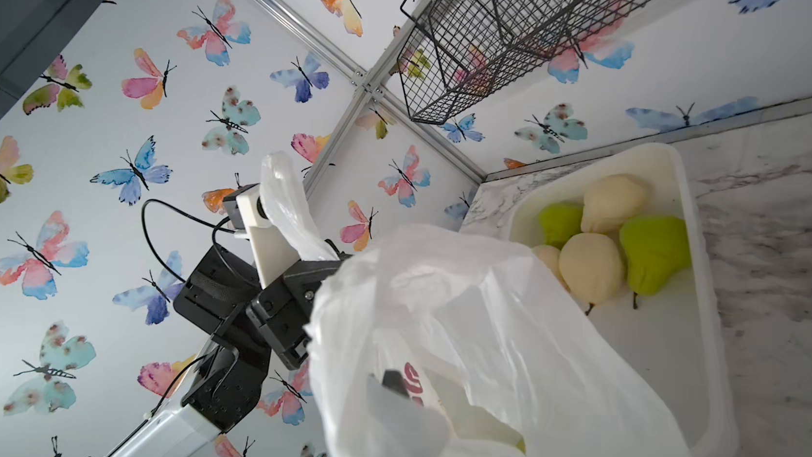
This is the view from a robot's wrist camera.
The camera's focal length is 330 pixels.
(1) Is the white tray at (664, 337) more than 85 cm distant from the gripper fingertips along a straight line? Return JSON.
Solution: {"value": false}
(2) Given the location of the white tray at (664, 337), what camera-frame translation (left/right, up/down, forward/back) would bring the green pear at (654, 238) to it? Use centimeters. Use signs: + is left and down and forward. Return JSON.
Solution: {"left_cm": -0.5, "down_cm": 10.2, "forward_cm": -0.6}
